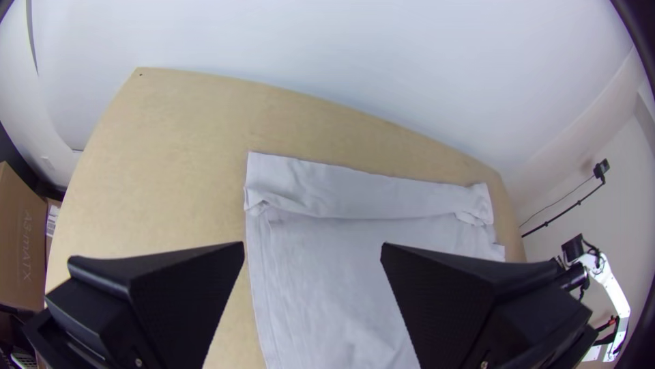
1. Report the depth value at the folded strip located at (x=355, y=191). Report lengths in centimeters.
38.9
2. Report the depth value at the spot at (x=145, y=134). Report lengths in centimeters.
29.3
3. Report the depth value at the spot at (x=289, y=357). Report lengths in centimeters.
22.7
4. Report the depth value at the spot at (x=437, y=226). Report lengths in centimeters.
42.9
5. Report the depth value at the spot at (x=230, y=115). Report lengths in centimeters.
37.2
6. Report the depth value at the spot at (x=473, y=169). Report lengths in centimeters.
63.3
